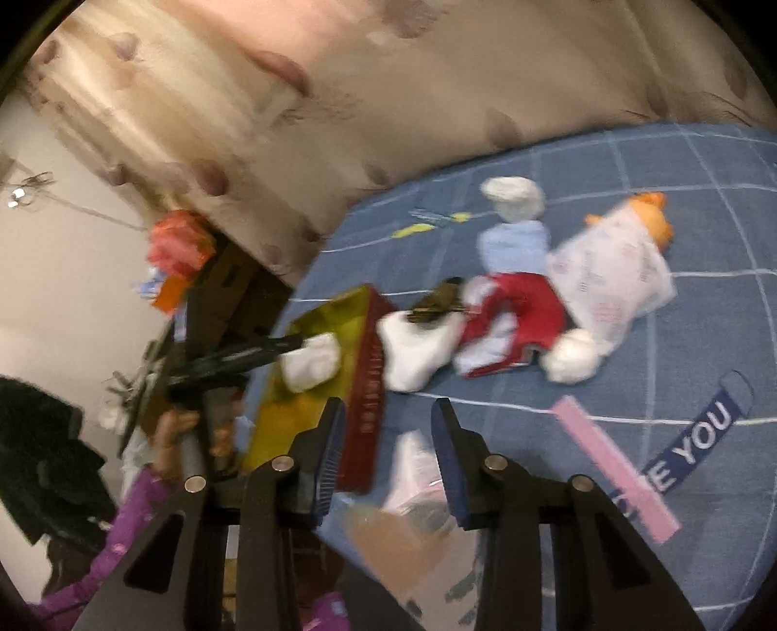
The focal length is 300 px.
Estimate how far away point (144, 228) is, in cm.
98.1
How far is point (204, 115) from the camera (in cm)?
45.2
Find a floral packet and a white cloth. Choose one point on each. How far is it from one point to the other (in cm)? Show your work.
Floral packet: at (612, 272), depth ≈ 16.5 cm
White cloth: at (311, 362), depth ≈ 33.3 cm
Difference in the image plane ≈ 25.8 cm
Depth difference = 33.3 − 16.5 = 16.8 cm
Distance = √(difference in the image plane² + depth difference²) = √(25.8² + 16.8²) = 30.8 cm
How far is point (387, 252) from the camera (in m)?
0.465
